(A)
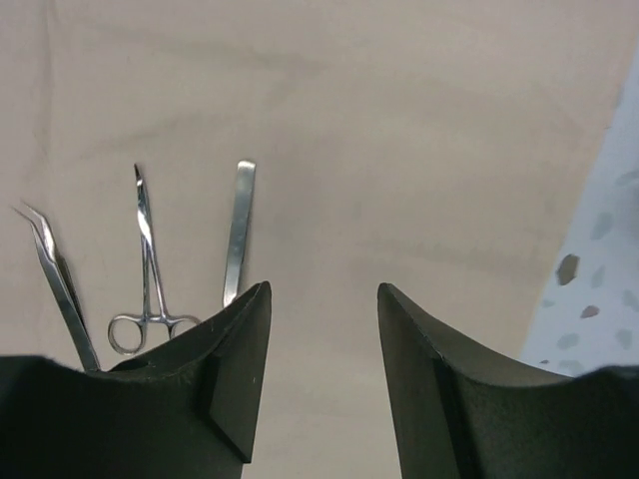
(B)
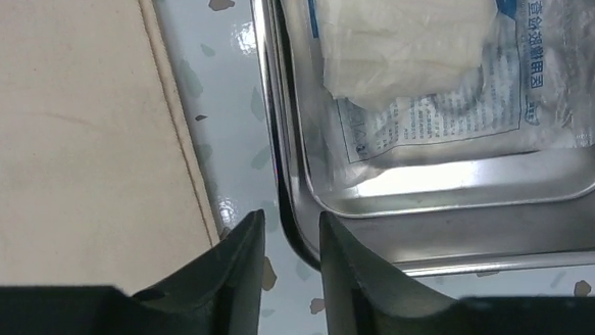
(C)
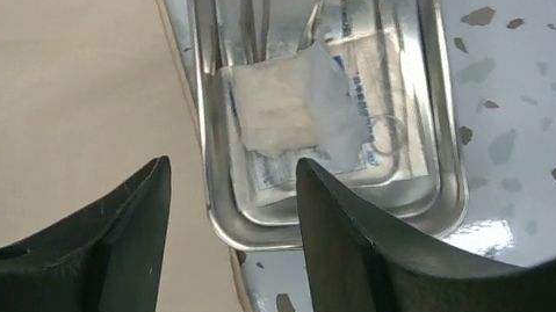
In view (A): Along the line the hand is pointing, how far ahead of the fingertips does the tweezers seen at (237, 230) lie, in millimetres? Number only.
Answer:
77
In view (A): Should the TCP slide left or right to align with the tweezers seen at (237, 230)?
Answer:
left
